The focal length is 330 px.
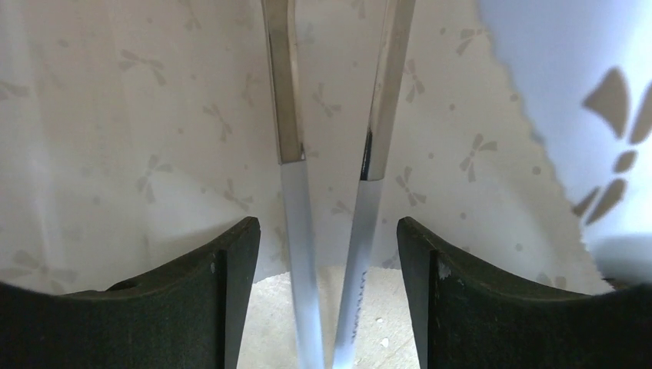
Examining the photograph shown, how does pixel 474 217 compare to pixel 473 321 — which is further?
pixel 474 217

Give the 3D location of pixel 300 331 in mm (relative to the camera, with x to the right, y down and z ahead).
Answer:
(-20, 88, 204)

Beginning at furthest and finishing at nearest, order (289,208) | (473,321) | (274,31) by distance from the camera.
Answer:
(289,208), (274,31), (473,321)

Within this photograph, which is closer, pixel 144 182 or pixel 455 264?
pixel 455 264

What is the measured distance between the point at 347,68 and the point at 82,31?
0.135 metres

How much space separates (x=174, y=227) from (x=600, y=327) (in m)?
0.187

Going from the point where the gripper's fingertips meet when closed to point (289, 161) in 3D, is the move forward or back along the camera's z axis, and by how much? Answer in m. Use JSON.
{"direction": "forward", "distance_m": 0.035}

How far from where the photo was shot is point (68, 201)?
0.179m

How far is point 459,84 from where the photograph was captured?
0.175m

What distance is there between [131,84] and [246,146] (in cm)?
6.6

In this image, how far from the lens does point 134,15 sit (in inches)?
6.48

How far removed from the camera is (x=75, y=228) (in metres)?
0.181

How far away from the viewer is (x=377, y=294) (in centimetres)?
20.5

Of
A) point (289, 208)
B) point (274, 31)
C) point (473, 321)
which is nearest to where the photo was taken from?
point (473, 321)

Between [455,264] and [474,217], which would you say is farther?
[474,217]

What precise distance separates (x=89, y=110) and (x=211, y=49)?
7.2 cm

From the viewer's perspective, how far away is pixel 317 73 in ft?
0.574

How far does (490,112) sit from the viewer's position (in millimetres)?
177

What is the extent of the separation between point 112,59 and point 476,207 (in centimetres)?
20.8

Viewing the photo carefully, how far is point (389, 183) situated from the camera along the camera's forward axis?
18.9cm

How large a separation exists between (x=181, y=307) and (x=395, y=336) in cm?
17.1

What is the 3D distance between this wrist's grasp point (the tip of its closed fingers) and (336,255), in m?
0.052

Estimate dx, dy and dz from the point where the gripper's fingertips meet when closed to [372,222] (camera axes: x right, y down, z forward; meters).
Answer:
(0.025, 0.004, 0.044)

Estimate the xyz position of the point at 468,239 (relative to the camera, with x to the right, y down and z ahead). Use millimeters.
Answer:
(78, 29, 189)

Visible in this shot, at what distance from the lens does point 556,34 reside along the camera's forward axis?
0.168 m

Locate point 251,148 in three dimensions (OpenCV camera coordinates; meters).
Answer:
(-0.045, -0.022, 0.182)

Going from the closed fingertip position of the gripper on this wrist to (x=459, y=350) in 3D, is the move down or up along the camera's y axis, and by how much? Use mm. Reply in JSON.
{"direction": "down", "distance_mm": 23}
